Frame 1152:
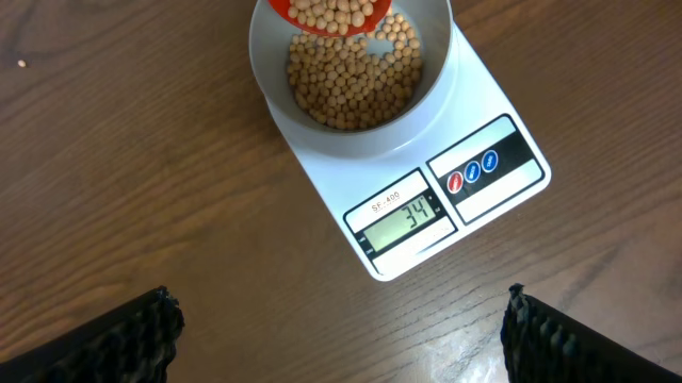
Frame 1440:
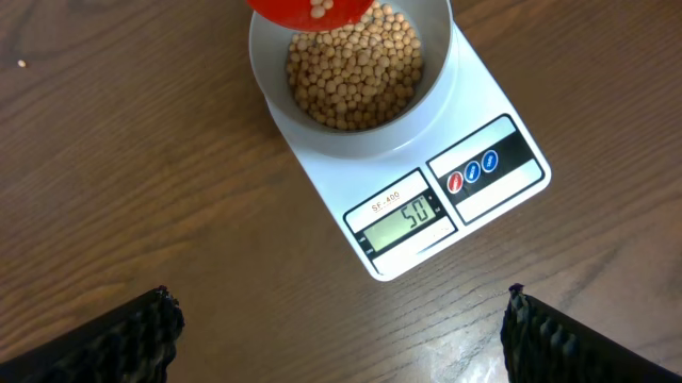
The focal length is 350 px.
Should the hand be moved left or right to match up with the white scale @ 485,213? right
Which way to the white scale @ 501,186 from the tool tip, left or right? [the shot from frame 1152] right
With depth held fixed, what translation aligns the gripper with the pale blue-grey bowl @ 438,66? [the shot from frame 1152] right: 5.6 centimeters, up: 4.9 centimeters
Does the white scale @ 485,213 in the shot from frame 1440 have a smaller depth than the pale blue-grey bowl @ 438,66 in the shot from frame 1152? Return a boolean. false
